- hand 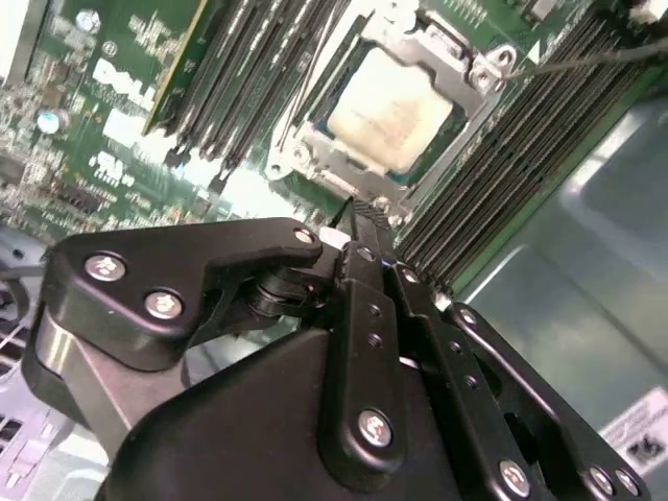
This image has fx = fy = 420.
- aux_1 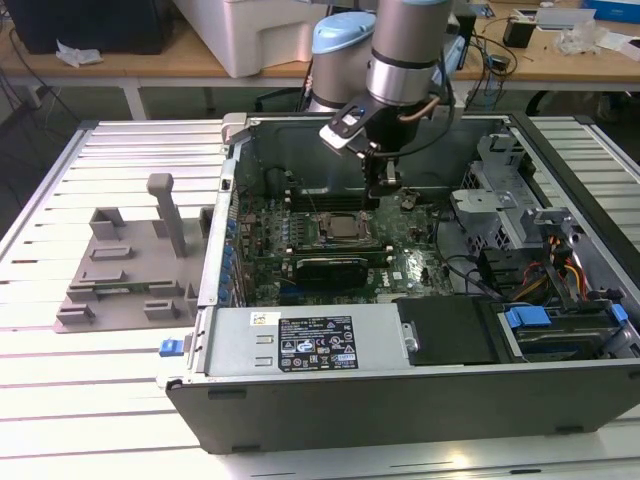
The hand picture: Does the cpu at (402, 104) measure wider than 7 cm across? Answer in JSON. {"answer": false}
